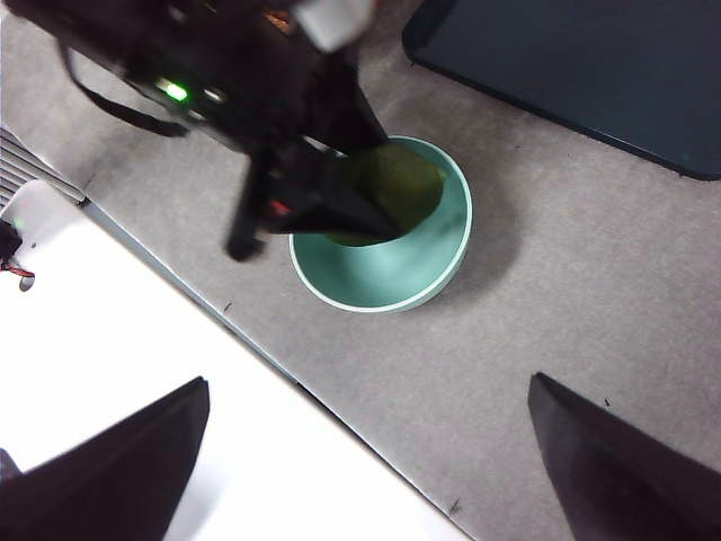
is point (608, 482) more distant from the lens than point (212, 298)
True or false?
false
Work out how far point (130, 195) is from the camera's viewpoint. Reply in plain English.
Looks like 47.5 cm.
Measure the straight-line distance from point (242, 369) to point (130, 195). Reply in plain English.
About 21.5 cm, straight-line.
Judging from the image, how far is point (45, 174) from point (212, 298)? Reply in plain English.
About 26.9 cm, straight-line.
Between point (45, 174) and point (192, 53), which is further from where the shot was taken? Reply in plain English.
It would be point (45, 174).
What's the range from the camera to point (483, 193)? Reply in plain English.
Its depth is about 35.8 cm.
